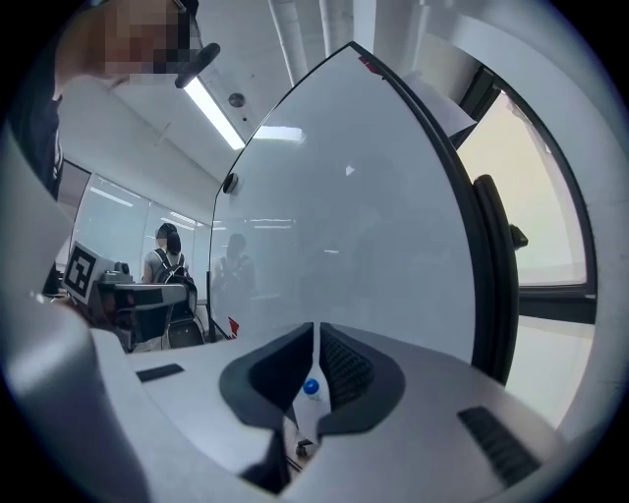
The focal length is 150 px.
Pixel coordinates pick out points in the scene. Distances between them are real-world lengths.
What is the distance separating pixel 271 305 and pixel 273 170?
1.116 feet

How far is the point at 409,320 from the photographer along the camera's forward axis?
13.3 centimetres

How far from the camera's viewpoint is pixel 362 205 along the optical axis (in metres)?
0.183

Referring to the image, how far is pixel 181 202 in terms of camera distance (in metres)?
2.223

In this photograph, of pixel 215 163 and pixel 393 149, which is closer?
pixel 393 149

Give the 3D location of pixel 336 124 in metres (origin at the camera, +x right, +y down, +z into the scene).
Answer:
(0.036, -0.230, 0.220)

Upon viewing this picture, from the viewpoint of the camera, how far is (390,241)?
0.156 metres

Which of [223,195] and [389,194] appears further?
[223,195]

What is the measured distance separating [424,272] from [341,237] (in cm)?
11.1

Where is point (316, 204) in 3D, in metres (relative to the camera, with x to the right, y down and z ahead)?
(0.000, -0.076, 0.239)

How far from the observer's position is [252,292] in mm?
388

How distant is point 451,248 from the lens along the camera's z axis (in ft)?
0.368

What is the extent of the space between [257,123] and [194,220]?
7.407 feet

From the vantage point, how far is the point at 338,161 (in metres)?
0.214

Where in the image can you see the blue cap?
[310,388]

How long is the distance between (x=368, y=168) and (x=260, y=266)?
314 mm

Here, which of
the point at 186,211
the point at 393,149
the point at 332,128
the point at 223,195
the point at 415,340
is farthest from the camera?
the point at 186,211

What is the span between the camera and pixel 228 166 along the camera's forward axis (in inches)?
103.62
